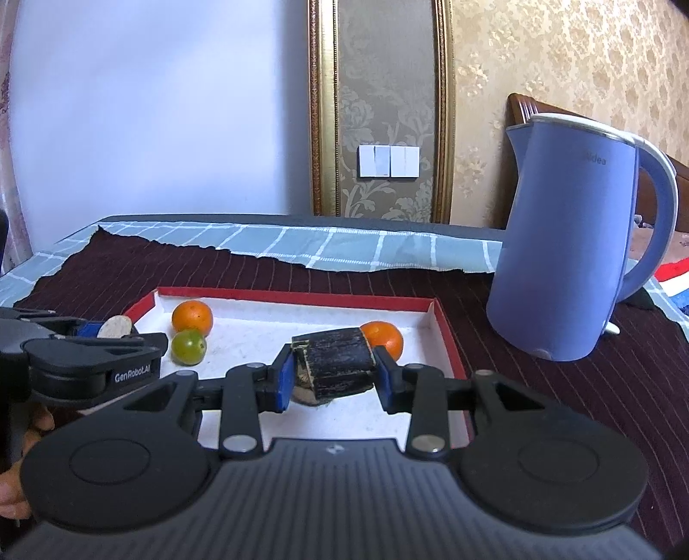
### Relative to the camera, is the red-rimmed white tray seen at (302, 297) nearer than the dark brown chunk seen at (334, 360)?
no

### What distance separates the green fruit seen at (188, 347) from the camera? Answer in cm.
around 26.0 centimeters

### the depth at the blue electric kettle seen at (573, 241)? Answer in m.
around 0.226 meters

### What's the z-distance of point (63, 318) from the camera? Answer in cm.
around 16.5 centimeters

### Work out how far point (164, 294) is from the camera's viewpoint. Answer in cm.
around 33.5 centimeters

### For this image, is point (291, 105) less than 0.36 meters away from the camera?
no

